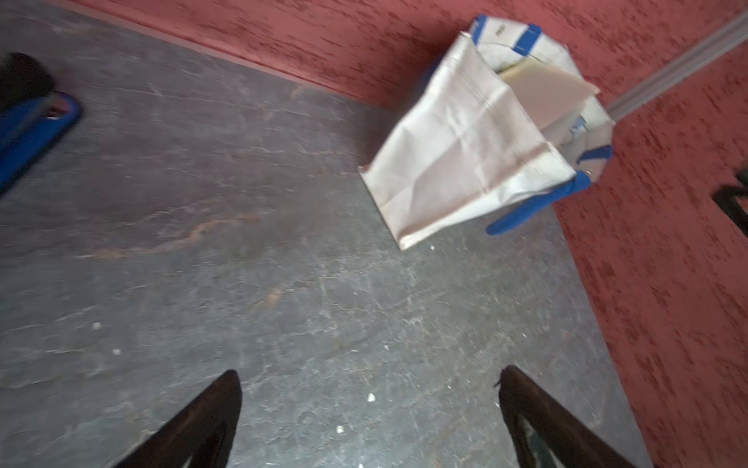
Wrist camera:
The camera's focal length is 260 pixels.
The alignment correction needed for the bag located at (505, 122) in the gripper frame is 0.138 metres right and 0.060 metres up.
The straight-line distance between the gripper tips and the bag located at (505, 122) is 0.273 metres.
